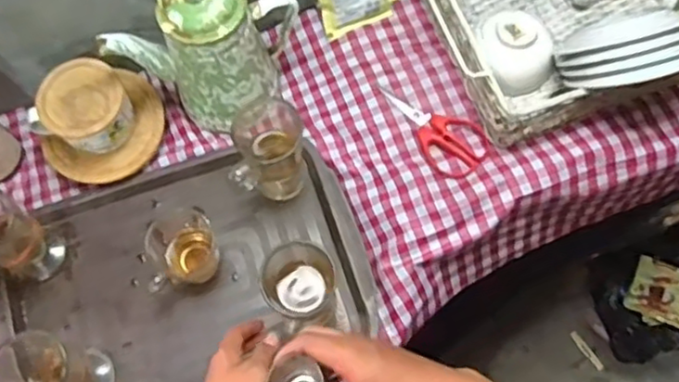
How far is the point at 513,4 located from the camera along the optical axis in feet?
2.736

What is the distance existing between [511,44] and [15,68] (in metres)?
0.592

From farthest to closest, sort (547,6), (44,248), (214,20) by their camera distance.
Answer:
(547,6), (44,248), (214,20)

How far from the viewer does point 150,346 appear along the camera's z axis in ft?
2.411

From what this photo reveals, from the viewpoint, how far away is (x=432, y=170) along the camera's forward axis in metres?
0.768

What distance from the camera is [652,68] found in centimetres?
71.7

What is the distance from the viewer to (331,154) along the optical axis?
2.649ft

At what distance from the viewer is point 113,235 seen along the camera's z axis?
783mm

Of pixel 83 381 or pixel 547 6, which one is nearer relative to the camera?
pixel 83 381

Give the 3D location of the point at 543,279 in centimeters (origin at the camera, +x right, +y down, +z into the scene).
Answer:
(44.0, 19.2, 143.5)

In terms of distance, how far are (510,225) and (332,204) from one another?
21.6 centimetres

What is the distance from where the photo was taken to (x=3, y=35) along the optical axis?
707 millimetres

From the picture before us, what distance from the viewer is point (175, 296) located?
750 millimetres

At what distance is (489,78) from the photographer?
0.728 meters

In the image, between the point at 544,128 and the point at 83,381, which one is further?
the point at 544,128

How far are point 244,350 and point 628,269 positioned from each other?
3.127 ft

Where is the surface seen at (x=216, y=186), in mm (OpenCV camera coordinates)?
(-153, -6, 792)

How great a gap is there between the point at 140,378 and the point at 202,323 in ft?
0.299

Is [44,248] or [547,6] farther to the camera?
[547,6]

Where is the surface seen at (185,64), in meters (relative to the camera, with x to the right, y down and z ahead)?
(-0.172, -0.140, 0.706)

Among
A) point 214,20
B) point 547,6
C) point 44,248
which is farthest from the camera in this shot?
point 547,6

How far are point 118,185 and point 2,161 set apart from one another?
136 mm

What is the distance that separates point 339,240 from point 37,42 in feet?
1.373
